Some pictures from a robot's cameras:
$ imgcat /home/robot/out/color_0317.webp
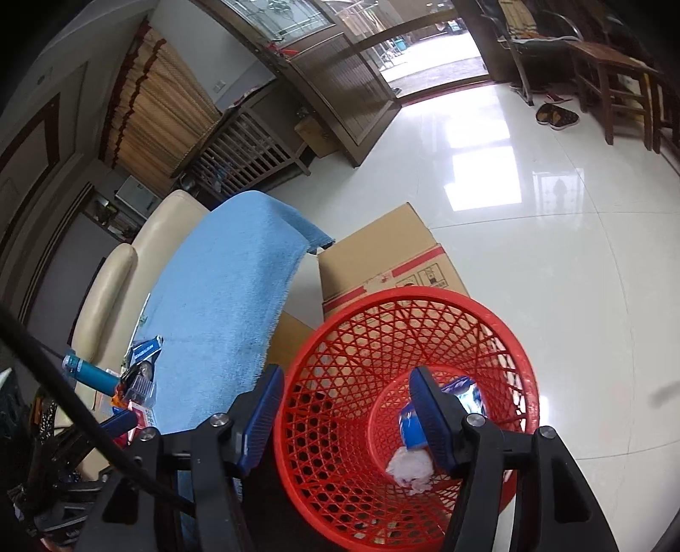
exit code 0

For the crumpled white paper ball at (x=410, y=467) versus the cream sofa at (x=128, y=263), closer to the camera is the crumpled white paper ball.
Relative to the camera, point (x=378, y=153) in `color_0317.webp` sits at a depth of 155 cm.
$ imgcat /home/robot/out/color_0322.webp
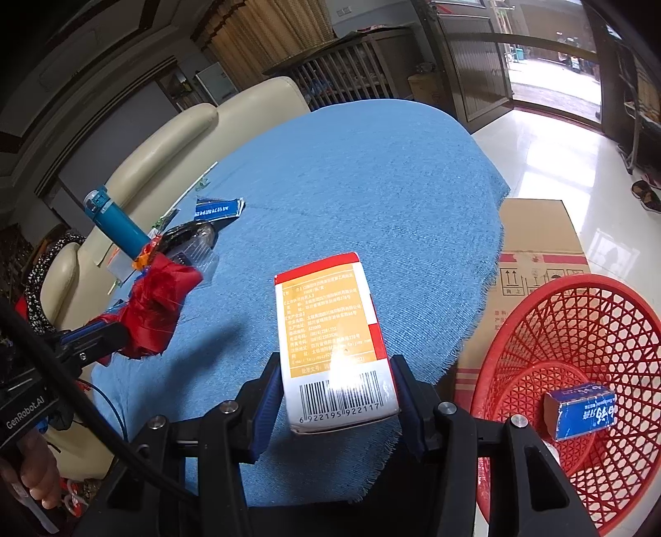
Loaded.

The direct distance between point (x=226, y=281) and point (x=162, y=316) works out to 13 cm.
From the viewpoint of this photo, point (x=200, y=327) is 24 cm away.
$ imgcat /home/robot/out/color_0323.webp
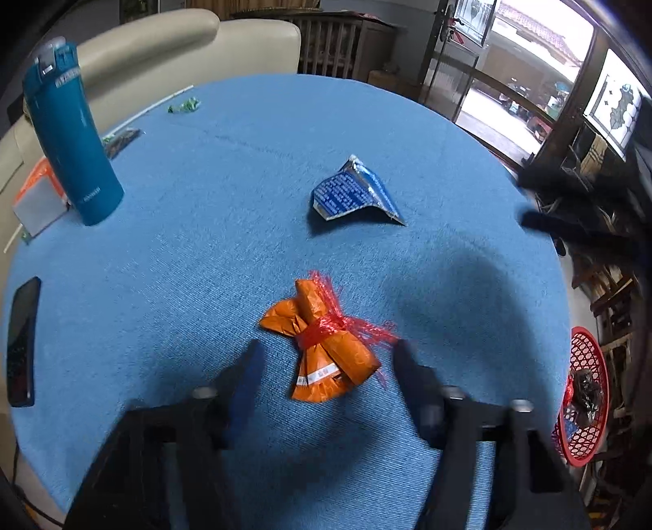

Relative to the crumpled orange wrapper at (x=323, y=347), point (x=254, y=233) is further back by 6 cm.
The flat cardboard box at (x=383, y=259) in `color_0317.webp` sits 45 cm from the camera.
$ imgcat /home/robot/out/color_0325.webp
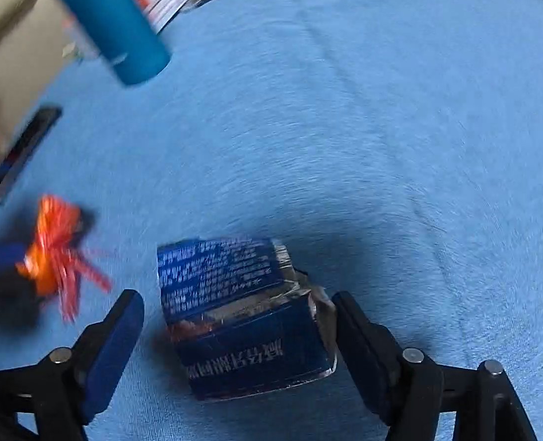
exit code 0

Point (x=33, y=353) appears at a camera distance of 16 cm.
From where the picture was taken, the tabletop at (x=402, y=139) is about 17 cm away.
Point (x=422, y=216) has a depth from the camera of 15 cm.
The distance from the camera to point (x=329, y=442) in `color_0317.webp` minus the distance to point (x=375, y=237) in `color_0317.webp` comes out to -21 cm.
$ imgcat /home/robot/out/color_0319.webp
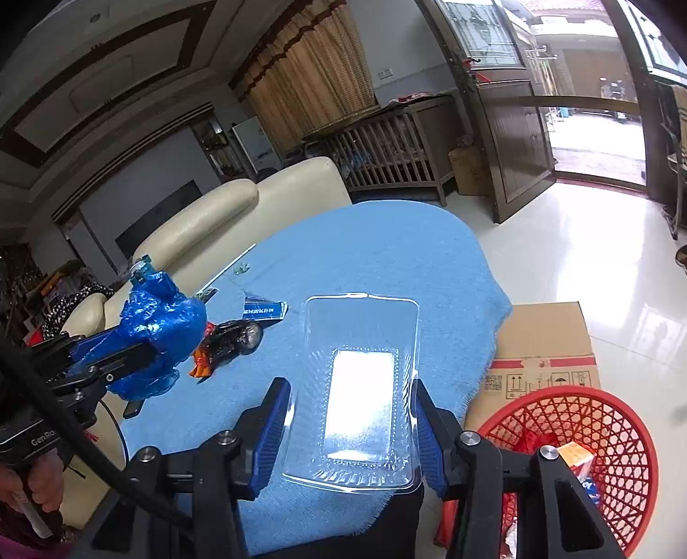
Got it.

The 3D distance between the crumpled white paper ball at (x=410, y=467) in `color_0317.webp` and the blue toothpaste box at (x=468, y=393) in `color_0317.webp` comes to 10 cm.
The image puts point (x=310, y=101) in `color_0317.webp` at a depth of 120 cm.
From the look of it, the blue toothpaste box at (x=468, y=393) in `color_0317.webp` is 23 cm from the camera.
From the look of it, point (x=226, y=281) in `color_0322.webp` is 26 cm from the camera.
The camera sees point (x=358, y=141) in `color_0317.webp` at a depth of 154 cm.
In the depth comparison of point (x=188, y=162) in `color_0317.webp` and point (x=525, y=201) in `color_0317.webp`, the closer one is point (x=525, y=201) in `color_0317.webp`.
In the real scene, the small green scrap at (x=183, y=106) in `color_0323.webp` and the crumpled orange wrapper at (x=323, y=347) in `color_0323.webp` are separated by 49 cm, point to point.
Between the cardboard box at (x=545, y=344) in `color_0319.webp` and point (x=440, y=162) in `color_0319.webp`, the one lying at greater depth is point (x=440, y=162) in `color_0319.webp`.
